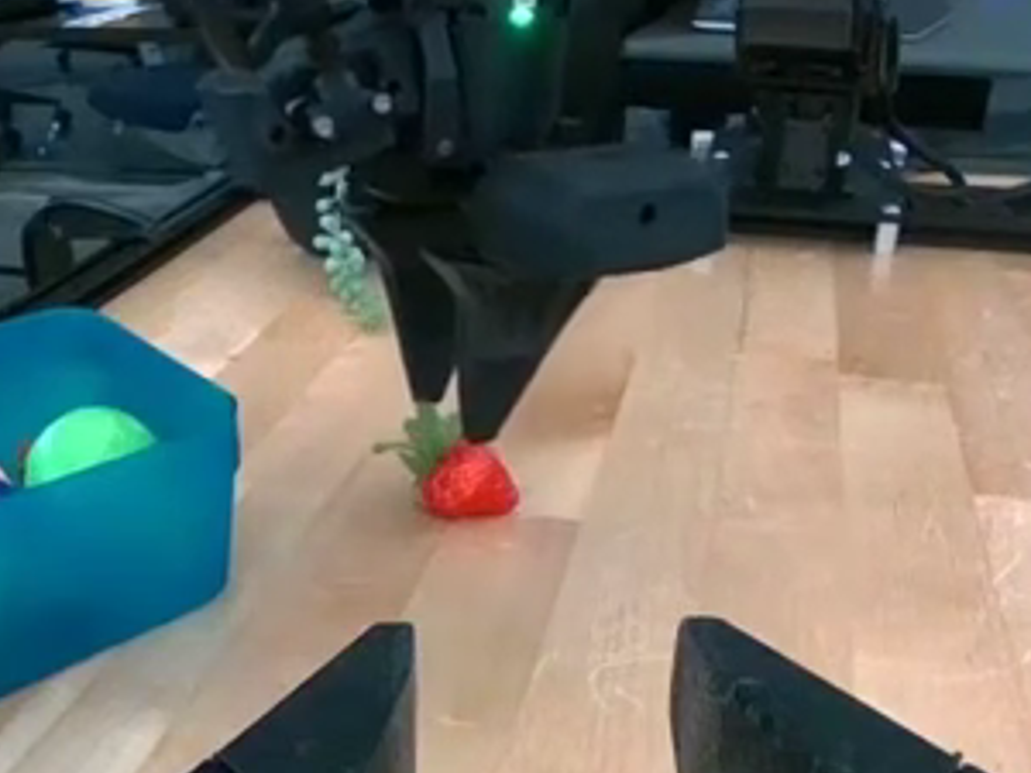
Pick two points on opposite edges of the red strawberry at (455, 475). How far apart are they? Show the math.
Physical size ≈ 4.6 cm
Opposite edges: (414, 420), (487, 516)
Size in pixels = √((487 - 414)² + (516 - 420)²) = 121 px
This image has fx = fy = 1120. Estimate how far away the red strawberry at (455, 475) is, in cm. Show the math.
Distance from the camera = focal length · physical size / size in pixels = 1120 · 4.6 / 121 = 42.6 cm
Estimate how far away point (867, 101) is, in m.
0.654
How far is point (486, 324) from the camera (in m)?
0.355
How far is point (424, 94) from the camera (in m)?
0.319
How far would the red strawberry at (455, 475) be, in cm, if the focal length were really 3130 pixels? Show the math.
Distance from the camera = focal length · physical size / size in pixels = 3130 · 4.6 / 121 = 119.0 cm
